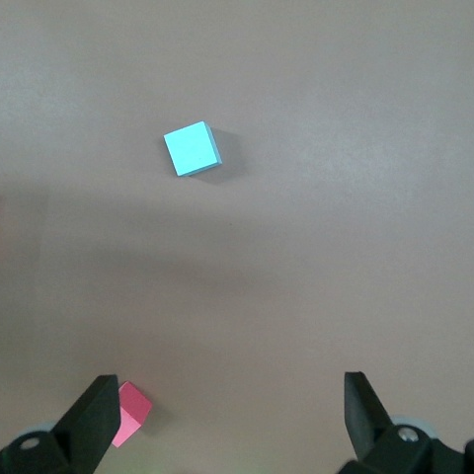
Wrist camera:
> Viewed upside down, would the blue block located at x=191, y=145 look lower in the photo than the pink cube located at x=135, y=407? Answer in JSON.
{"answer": "yes"}
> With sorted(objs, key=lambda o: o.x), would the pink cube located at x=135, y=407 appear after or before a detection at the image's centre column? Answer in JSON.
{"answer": "before"}
